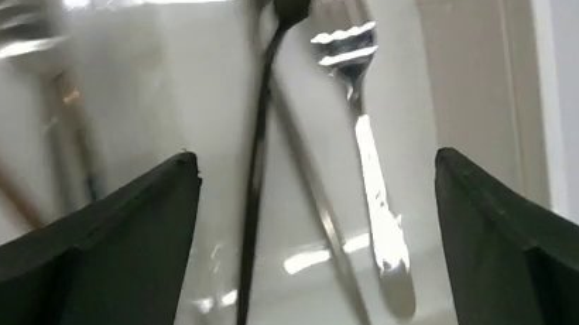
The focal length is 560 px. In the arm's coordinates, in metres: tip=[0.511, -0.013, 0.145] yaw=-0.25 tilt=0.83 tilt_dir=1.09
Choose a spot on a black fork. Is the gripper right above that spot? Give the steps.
Black fork: pixel (260, 130)
Spot straight below the gripper: (266, 116)
Offset right in the picture ~ -0.002 m
Offset up in the picture ~ -0.007 m
Picture right, in the arm's axes = (cos(yaw), sin(yaw)) = (cos(-0.25), sin(-0.25)) = (0.969, -0.247)
Picture up, in the arm's axes = (-sin(yaw), cos(yaw)) = (0.247, 0.969)
Move = offset right * picture right + offset up * picture up = -0.002 * (0.969, -0.247) + (-0.007) * (0.247, 0.969) = (-0.004, -0.006) m
Target = tip + move = (0.511, -0.013) + (-0.004, -0.006) = (0.507, -0.019) m
Distance to move = sqrt((-0.004)**2 + (-0.006)**2) = 0.007 m
Lined up (within 0.02 m)? 0.007 < 0.02, so yes
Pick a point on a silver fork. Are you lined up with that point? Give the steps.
Silver fork: pixel (365, 130)
Spot straight below the gripper: (266, 116)
Offset right in the picture ~ 0.049 m
Offset up in the picture ~ -0.009 m
Picture right, in the arm's axes = (cos(yaw), sin(yaw)) = (cos(-0.25), sin(-0.25)) = (0.969, -0.247)
Picture up, in the arm's axes = (-sin(yaw), cos(yaw)) = (0.247, 0.969)
Move = offset right * picture right + offset up * picture up = 0.049 * (0.969, -0.247) + (-0.009) * (0.247, 0.969) = (0.045, -0.021) m
Target = tip + move = (0.511, -0.013) + (0.045, -0.021) = (0.556, -0.034) m
Distance to move = sqrt(0.045**2 + (-0.021)**2) = 0.050 m
Lined up (within 0.02 m)? 0.050 >= 0.02, so no
